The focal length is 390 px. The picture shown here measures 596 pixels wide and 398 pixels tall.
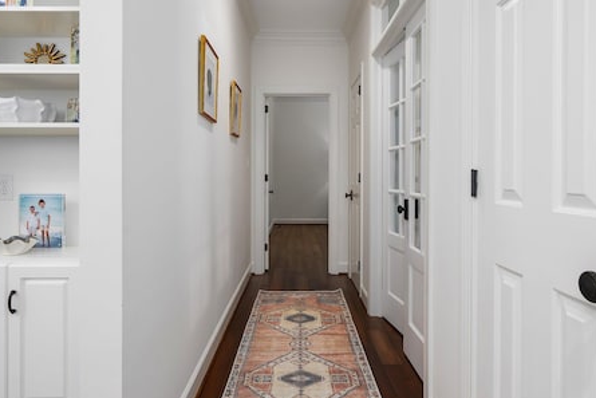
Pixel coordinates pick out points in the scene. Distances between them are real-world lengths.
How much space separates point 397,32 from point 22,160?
241cm

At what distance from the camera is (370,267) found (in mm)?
3266

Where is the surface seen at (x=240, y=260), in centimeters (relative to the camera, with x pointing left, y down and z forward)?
(55, 58, 378)

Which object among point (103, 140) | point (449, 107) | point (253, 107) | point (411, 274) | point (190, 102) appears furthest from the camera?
point (253, 107)

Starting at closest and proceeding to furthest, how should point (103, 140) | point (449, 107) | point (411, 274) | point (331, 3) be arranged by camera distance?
point (103, 140)
point (449, 107)
point (411, 274)
point (331, 3)

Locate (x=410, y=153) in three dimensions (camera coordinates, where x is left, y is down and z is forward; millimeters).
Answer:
(-726, -299, 2504)

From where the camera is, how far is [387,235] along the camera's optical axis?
3.15 m

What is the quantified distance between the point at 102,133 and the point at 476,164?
124 cm

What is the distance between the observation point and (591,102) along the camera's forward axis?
840 mm

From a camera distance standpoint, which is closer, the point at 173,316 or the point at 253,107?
the point at 173,316

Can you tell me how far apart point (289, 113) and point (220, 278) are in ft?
21.9

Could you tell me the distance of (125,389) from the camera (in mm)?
1244

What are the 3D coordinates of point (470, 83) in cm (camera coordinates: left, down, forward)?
(-62, -42, 138)

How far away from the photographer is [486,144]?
129 centimetres

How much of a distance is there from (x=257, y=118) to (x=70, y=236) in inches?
109

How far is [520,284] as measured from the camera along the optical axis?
1130mm

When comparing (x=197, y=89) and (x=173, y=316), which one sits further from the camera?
(x=197, y=89)

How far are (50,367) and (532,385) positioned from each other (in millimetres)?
1806

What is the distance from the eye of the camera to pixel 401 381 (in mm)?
2256

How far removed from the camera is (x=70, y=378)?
1709mm

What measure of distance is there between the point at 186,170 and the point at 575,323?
1624 millimetres

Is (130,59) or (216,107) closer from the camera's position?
(130,59)

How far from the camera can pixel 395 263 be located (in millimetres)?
2948
